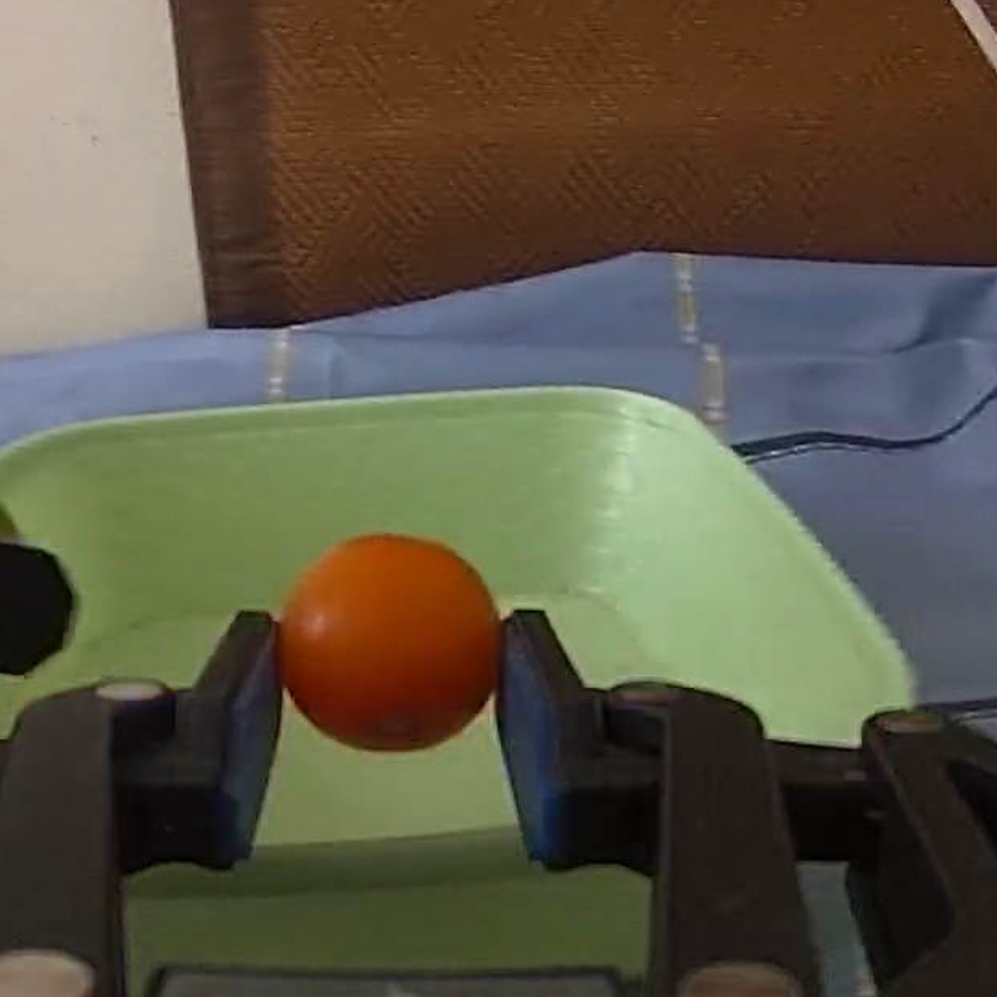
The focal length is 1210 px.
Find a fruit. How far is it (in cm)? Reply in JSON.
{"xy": [388, 633], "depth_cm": 13.1}
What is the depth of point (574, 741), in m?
0.10
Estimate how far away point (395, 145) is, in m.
0.47
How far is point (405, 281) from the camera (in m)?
0.48
